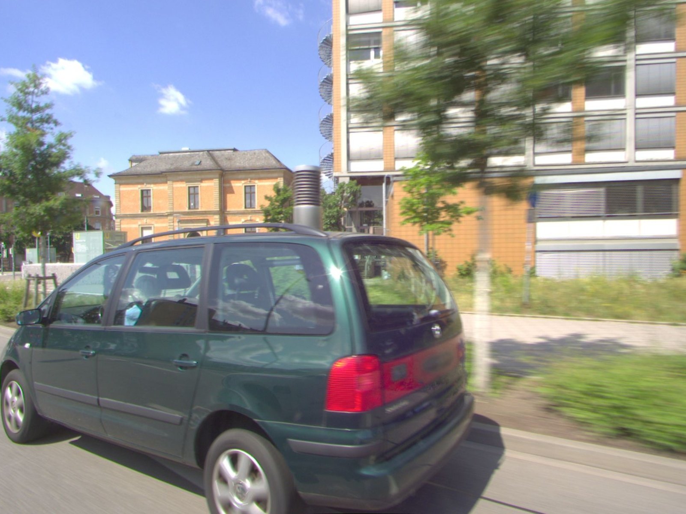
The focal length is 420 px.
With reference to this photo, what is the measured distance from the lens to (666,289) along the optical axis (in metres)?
11.6

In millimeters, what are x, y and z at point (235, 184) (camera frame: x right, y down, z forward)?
(-11715, -7620, 46799)

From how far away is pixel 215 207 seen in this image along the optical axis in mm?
46370

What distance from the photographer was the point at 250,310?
232 cm

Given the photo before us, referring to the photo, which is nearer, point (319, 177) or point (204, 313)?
point (204, 313)

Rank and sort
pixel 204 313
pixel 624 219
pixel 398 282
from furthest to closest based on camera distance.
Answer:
1. pixel 624 219
2. pixel 204 313
3. pixel 398 282

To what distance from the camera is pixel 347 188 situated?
2876 cm

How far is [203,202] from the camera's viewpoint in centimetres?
4671

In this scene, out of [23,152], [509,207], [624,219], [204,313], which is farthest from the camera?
[624,219]

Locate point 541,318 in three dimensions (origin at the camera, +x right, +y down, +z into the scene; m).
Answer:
(4.40, 1.32, 9.12)

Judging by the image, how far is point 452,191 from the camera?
4605 millimetres

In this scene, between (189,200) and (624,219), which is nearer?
(624,219)

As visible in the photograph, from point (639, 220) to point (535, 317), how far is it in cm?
1234

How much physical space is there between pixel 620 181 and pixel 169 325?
20.2 metres

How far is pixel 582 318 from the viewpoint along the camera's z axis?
9074 mm

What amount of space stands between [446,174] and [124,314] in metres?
3.56

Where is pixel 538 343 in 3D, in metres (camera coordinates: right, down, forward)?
(3.30, 1.41, 6.95)

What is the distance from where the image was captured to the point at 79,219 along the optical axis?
11.5 m

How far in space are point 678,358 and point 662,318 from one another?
311 cm

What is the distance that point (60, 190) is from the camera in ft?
37.4

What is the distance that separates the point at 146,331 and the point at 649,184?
21062mm

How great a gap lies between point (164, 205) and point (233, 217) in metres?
8.24
